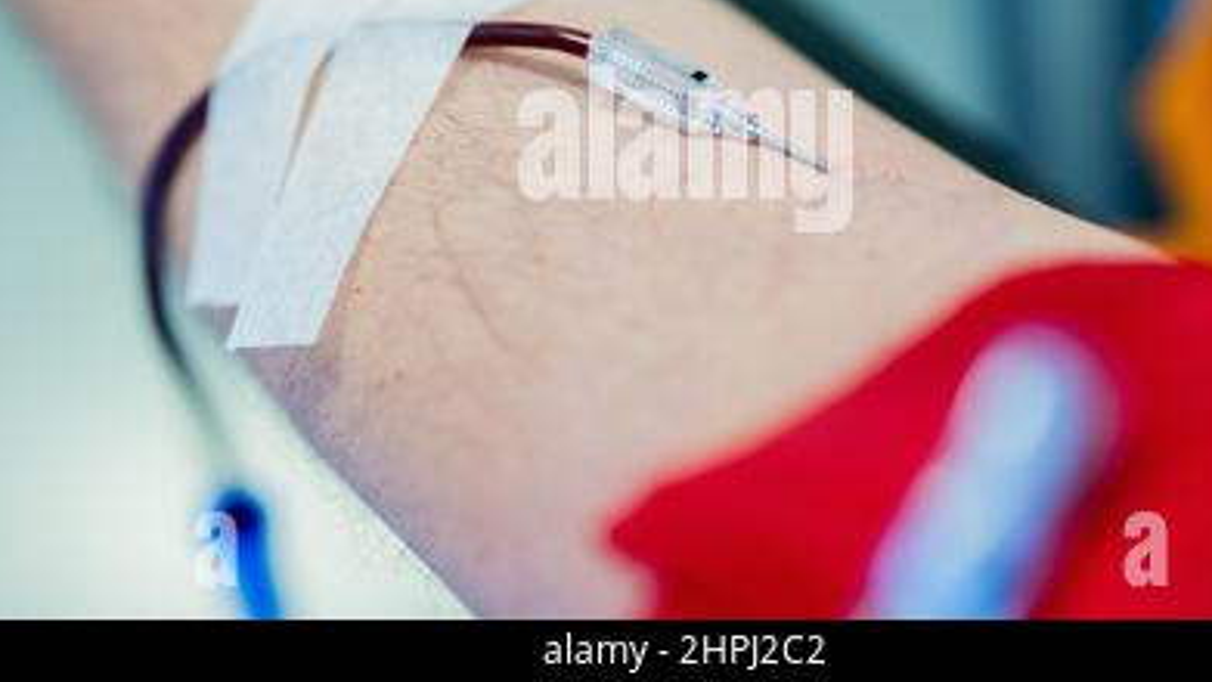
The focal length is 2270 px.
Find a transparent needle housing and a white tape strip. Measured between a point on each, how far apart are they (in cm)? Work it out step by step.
Transparent needle housing: at (677, 91), depth ~ 36.8 cm
White tape strip: at (385, 116), depth ~ 37.4 cm
Difference in the image plane ~ 4.8 cm
Depth difference = 37.4 - 36.8 = 0.6 cm
Total distance = sqrt(difference in the image plane**2 + depth difference**2) = sqrt(4.8**2 + 0.6**2) = 4.8 cm
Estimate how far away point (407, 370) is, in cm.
35.9
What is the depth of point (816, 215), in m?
0.353
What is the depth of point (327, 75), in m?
0.381
